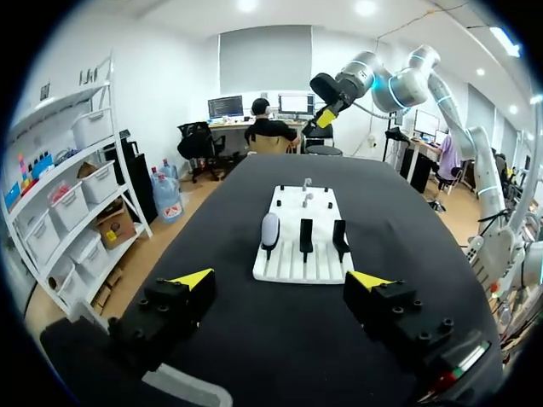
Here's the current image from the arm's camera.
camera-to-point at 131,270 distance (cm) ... 108.2
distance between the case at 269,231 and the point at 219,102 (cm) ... 282.2
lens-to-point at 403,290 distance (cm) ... 5.8
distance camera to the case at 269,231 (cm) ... 28.5
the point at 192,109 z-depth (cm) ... 241.3
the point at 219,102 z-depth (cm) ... 243.4
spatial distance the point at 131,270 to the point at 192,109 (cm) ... 245.5
